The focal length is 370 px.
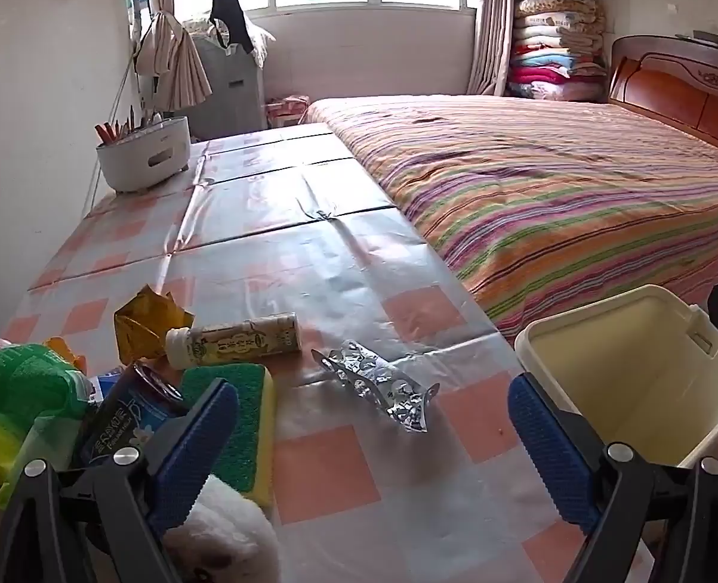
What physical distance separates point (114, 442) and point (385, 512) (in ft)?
0.482

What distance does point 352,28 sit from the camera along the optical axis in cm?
219.1

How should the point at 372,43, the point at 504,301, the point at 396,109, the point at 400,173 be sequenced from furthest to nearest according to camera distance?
1. the point at 372,43
2. the point at 396,109
3. the point at 400,173
4. the point at 504,301

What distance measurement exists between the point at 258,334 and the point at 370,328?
8.9 centimetres

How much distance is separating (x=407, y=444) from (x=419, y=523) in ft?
0.168

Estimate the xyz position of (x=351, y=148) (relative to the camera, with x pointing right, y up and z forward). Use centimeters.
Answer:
(-2.1, 34.6, 84.3)

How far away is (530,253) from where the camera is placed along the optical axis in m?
0.379

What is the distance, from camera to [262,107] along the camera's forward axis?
1995mm

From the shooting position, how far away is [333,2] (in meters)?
2.061

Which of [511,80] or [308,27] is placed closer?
[308,27]

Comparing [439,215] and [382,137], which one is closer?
[439,215]

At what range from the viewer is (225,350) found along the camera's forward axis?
0.252 metres

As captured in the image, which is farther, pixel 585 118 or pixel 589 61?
pixel 589 61

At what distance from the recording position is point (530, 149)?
676 millimetres

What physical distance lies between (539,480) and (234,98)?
2.229 m

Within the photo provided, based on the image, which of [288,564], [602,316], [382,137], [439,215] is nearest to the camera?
[288,564]

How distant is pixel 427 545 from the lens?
0.153 meters

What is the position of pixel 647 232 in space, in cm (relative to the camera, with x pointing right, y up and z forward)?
(43.8, 8.7, 42.5)

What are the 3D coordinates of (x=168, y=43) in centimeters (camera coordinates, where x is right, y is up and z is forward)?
(-88.1, 111.2, 121.2)

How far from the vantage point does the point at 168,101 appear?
4.740 feet

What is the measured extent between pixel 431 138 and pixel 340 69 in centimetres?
207.7

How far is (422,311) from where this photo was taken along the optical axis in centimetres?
30.2

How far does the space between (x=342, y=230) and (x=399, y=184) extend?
0.698ft
